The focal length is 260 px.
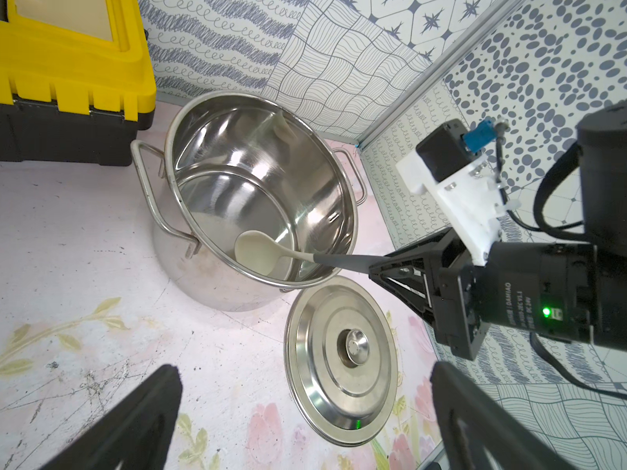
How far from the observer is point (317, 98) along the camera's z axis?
25.39 inches

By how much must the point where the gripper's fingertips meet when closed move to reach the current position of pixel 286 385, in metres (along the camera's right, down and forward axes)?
(-0.039, 0.170, 0.315)

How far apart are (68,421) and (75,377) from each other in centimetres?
3.8

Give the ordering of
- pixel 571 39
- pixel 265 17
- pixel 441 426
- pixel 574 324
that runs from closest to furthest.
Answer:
pixel 441 426 → pixel 574 324 → pixel 265 17 → pixel 571 39

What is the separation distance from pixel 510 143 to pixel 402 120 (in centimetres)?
28.7

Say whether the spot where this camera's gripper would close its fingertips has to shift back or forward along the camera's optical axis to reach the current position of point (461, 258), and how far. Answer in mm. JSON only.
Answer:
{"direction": "forward", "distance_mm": 89}

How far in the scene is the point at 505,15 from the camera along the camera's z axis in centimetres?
57.1

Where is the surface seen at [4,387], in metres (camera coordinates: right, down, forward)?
(-0.301, 0.139, 0.249)

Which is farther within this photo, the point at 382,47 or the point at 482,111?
the point at 482,111

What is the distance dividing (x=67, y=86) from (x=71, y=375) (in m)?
0.279

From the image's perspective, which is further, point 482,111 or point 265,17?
point 482,111

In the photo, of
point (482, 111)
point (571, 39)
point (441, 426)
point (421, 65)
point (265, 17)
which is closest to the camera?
point (441, 426)

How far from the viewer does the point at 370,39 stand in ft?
1.791

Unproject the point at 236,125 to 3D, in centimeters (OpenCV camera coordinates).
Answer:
(-11.8, -15.7, 39.5)

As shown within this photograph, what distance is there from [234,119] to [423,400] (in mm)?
625

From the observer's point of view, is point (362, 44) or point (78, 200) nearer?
point (78, 200)

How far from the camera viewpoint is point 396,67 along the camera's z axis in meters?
0.638

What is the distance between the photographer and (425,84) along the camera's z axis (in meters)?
0.700

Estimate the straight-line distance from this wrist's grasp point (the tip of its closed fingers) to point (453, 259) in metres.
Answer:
0.158

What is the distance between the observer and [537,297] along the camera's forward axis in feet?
0.540

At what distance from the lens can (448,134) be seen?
17.6 centimetres

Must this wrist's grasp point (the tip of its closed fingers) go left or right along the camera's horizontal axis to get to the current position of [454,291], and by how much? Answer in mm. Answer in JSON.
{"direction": "right", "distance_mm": 95}

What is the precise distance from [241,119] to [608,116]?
0.377m

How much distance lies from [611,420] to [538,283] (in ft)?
1.903

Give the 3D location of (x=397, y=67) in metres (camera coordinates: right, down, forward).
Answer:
(0.204, -0.383, 0.639)

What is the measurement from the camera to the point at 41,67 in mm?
226

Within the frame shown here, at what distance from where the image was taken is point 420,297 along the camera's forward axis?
0.789 feet
